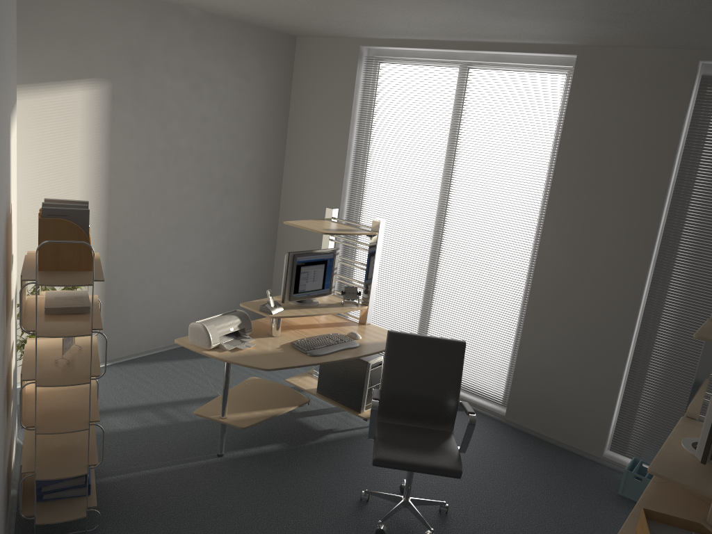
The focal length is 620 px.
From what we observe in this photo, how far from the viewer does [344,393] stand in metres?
4.73

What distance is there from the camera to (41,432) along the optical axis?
2.97 metres

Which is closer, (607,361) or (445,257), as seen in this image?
(607,361)

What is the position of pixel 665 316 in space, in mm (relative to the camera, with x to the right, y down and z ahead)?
(2190, 351, 4359)

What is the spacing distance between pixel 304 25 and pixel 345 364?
2.86m

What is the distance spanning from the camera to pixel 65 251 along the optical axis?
3.01 m

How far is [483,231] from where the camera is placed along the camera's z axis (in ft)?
17.3

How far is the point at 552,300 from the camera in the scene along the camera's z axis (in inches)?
188

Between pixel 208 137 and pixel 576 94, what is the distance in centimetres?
310

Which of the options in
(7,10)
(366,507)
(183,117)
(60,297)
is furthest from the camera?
(183,117)

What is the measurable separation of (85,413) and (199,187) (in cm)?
280

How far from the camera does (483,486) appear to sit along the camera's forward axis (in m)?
4.15

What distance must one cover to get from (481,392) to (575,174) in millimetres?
1988

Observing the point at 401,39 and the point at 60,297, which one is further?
the point at 401,39

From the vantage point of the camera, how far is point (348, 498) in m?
3.83

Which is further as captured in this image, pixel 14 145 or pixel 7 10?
pixel 14 145

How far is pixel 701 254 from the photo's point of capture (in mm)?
4176

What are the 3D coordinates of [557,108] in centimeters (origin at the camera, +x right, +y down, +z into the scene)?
(152, -119, 465)

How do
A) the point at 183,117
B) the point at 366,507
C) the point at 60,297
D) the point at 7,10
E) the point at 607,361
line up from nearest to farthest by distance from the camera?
the point at 7,10 → the point at 60,297 → the point at 366,507 → the point at 607,361 → the point at 183,117

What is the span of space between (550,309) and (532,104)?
163 cm

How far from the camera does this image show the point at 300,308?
452 centimetres

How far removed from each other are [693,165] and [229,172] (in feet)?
12.6

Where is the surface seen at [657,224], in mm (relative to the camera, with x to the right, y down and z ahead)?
(2082, -295, 4259)
